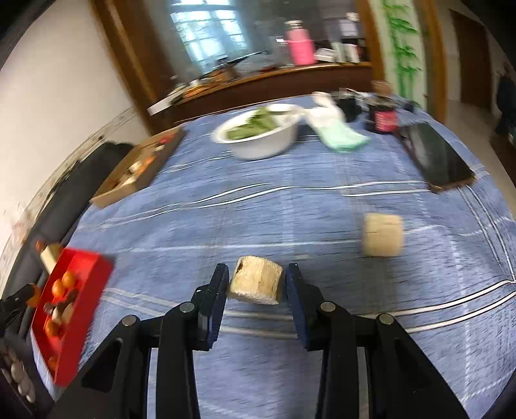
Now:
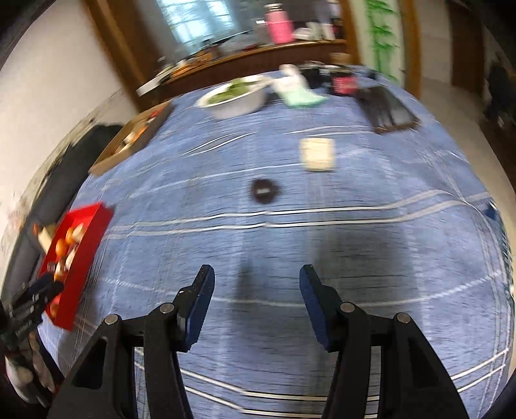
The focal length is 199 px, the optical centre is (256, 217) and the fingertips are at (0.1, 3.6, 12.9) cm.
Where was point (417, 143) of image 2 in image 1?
[474, 207]
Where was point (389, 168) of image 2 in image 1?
[455, 251]
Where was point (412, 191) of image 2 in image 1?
[478, 284]
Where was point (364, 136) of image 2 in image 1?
[420, 196]
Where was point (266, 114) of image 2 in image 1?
[299, 157]
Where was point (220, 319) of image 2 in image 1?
out of view
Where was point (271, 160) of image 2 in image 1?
[316, 232]
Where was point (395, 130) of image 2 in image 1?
[451, 187]
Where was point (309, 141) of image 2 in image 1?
[373, 221]
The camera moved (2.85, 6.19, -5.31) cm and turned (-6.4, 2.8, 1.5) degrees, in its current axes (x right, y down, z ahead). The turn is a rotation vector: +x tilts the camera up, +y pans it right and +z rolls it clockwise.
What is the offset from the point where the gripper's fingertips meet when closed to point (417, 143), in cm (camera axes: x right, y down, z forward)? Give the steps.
Match in image 1: (474, 207)
Lens distortion: too large to triangulate
Estimated depth ≈ 17.6 cm
Right of the camera ≈ 20.3 cm
Down from the camera ≈ -9.3 cm
From the fingertips = (right, down, depth) - fingertips = (20.3, -9.3, 17.6) - (0.1, 3.6, 12.9) = (20.2, -12.9, 4.7) cm
If I closed now, would that point be between the fingertips? no
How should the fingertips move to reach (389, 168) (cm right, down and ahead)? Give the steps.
Match in image 1: (455, 251)
Lens distortion: too large to triangulate
Estimated depth ≈ 16.3 cm
Right of the camera ≈ 13.3 cm
Down from the camera ≈ -4.9 cm
From the fingertips = (right, down, depth) - fingertips = (13.3, -4.9, 16.3) - (0.1, 3.6, 12.9) = (13.2, -8.5, 3.4) cm
If I closed now, would that point be between the fingertips? no
